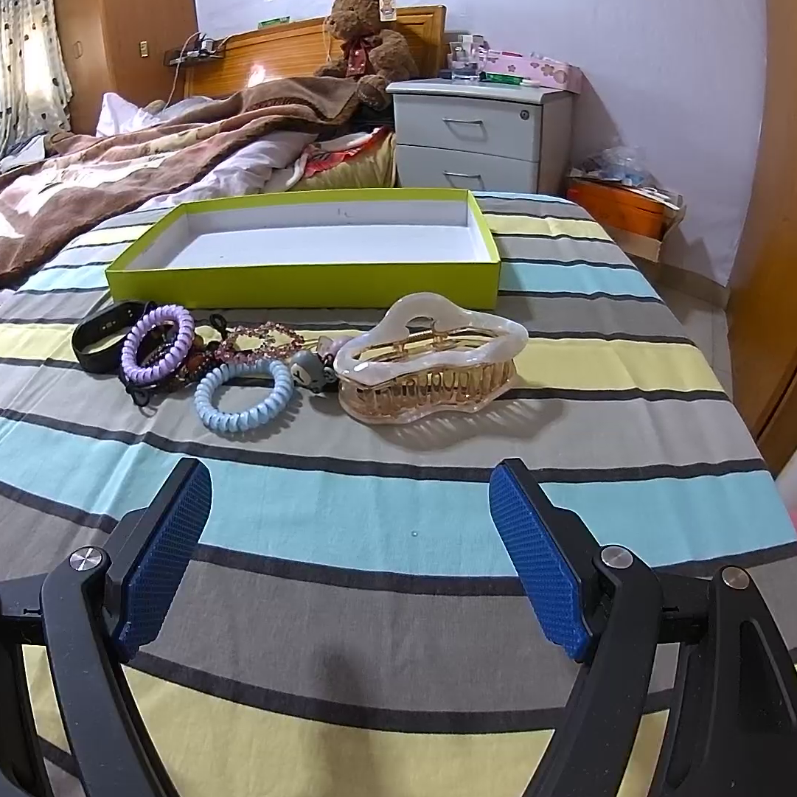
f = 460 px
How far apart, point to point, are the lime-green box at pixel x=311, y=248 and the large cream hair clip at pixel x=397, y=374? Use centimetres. about 20.9 centimetres
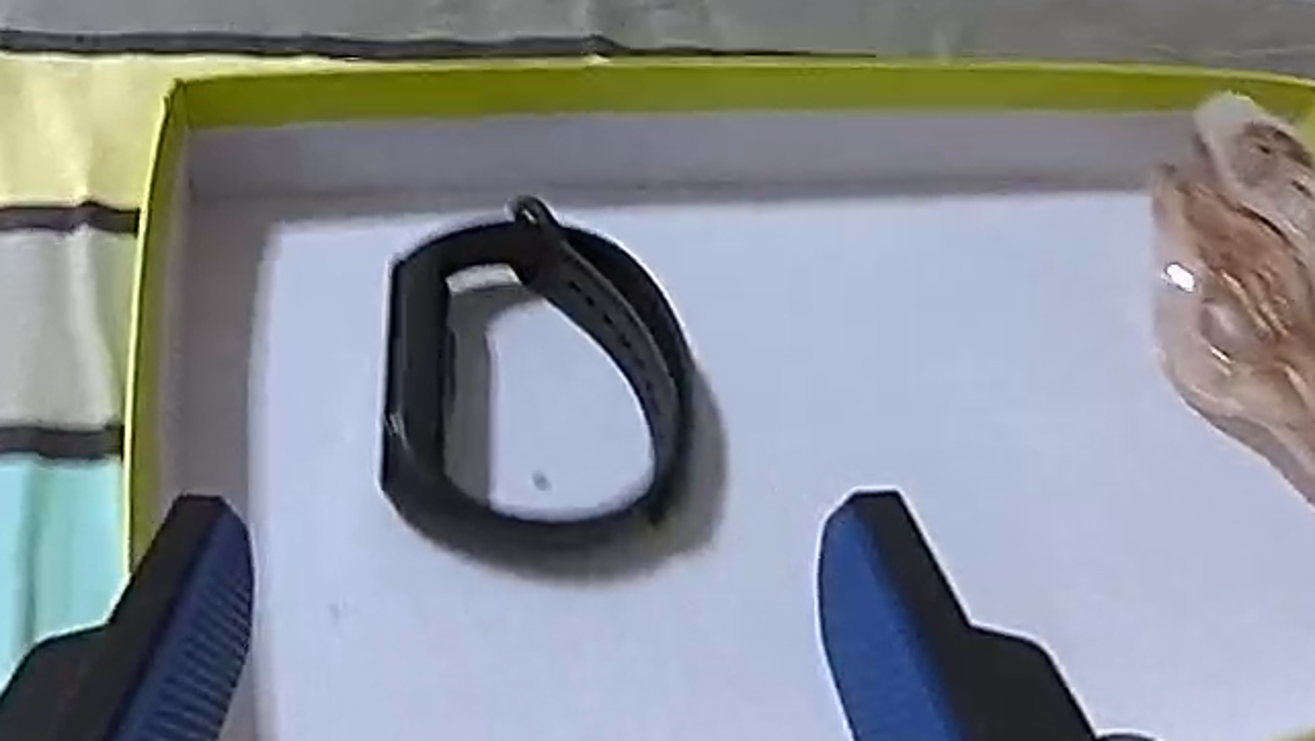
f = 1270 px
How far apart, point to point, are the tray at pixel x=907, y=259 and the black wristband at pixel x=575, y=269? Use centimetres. about 7.9 centimetres
